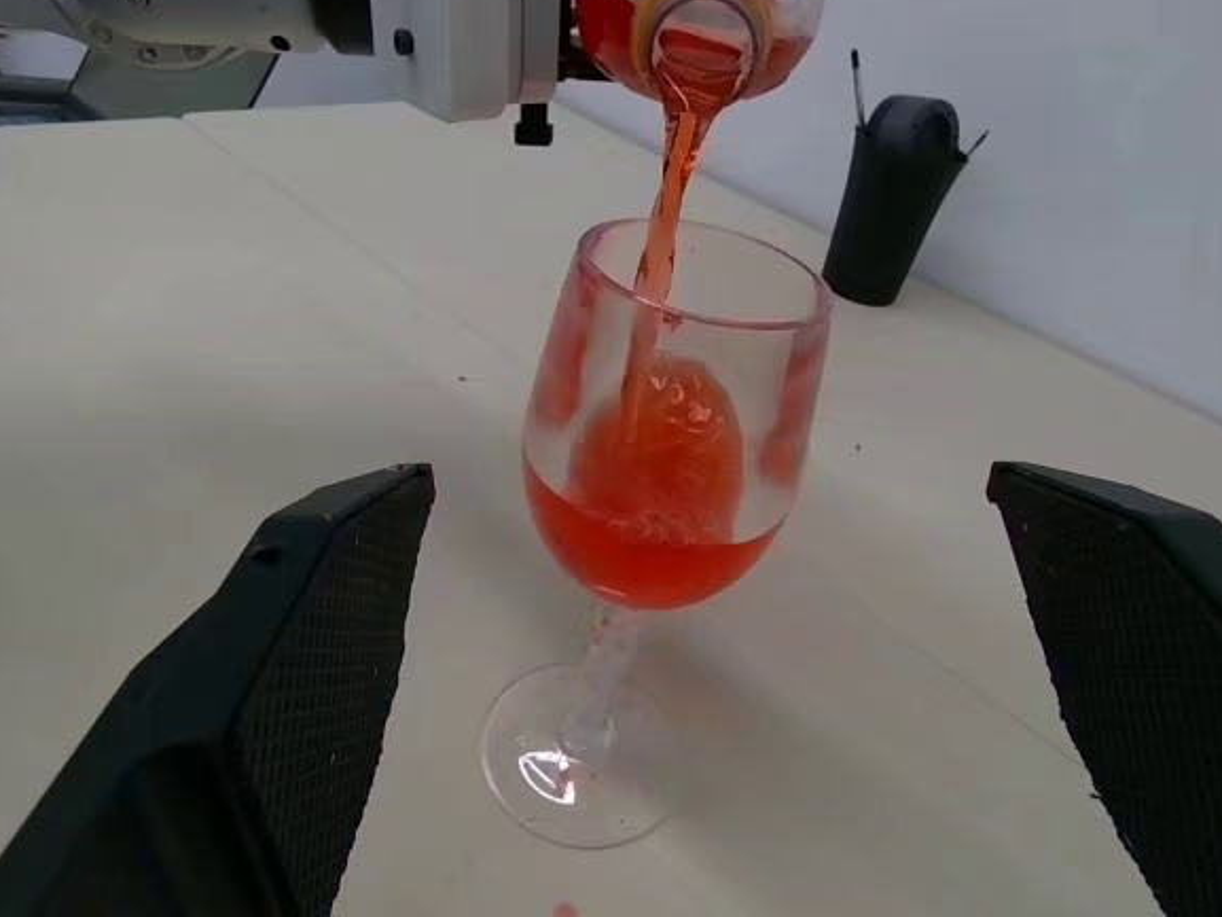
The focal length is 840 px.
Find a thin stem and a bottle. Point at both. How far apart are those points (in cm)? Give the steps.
Thin stem: pixel (587, 727), depth ≈ 28.4 cm
Bottle: pixel (695, 1), depth ≈ 17.9 cm
Difference in the image plane ≈ 19.9 cm
Depth difference = 28.4 - 17.9 = 10.5 cm
Straight-line distance = sqrt(difference in the image plane^2 + depth difference^2) = sqrt(19.9^2 + 10.5^2) = 22.5 cm
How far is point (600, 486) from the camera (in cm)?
18.3
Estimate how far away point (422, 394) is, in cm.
42.3
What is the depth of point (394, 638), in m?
0.090
